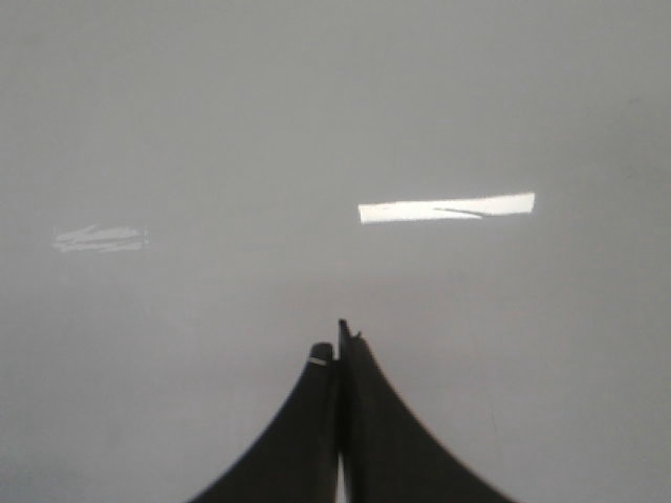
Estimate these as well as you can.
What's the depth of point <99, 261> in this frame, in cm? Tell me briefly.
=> In camera coordinates, point <99, 261> has a depth of 44.9 cm.
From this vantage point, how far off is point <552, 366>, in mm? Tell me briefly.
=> From where the picture was taken, point <552, 366> is about 399 mm away.
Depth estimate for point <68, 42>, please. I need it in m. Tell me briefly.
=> Point <68, 42> is at a depth of 0.461 m.
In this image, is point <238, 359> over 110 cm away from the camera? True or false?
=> False
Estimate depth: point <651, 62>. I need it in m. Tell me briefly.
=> Point <651, 62> sits 0.392 m from the camera.
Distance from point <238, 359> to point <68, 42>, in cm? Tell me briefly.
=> Point <68, 42> and point <238, 359> are 31.7 cm apart.
